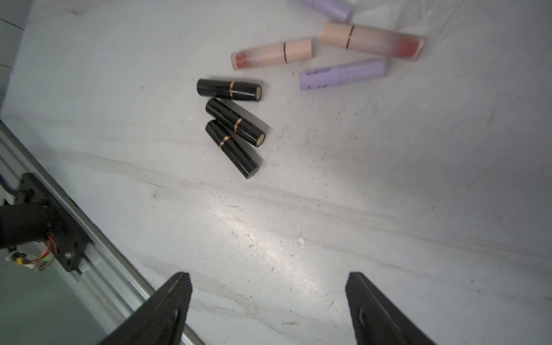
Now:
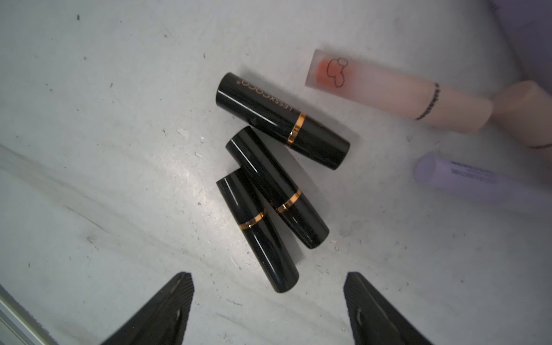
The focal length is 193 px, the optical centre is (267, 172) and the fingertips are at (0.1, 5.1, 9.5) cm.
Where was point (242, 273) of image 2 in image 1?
[233, 185]
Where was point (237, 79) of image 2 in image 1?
[203, 80]
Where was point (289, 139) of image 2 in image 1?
[231, 95]
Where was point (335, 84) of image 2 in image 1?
[243, 62]
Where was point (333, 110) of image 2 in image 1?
[253, 76]
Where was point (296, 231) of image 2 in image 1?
[246, 138]
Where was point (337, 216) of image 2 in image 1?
[272, 128]
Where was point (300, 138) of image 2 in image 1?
[233, 92]
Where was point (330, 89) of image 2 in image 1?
[244, 67]
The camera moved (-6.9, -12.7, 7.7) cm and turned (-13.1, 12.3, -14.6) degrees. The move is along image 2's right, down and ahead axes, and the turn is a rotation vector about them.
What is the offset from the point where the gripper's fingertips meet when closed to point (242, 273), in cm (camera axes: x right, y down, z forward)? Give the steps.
In image 1: (233, 185)
Lens distortion: small
Corrected for the turn = (233, 185) rotated by (13.1, -12.3, 14.6) degrees = (191, 125)
Parallax in y = 125 - 273 = -148 px
Pixels from centre = 125 - 172 = -47 px
Depth = (focal length * move down - pixels from centre * move ahead) / parallax = (193 * (-12.7) - (-47) * 7.7) / (-148) = (-2451.1 - (-361.9)) / (-148) = -2089.2 / (-148) = 14.1 cm
Right of the camera ≈ -1.9 cm
Down from the camera ≈ 6.9 cm
Offset = (right, down, depth) - fingertips = (-1.9, 6.9, 14.1) - (0.1, 5.1, 9.5) = (-2.0, 1.8, 4.6) cm
If I closed now, would that point be between the fingertips? no
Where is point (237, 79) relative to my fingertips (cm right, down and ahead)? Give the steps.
In image 1: (203, 80)
Lens distortion: small, but non-square pixels can throw off triangulation
Depth ≈ 10.8 cm
Right of the camera ≈ -1.7 cm
Down from the camera ≈ -4.8 cm
Offset = (right, down, depth) - fingertips = (-1.7, -4.8, 10.8) - (0.1, 5.1, 9.5) = (-1.8, -9.9, 1.3) cm
If I closed now, would that point be between the fingertips? no
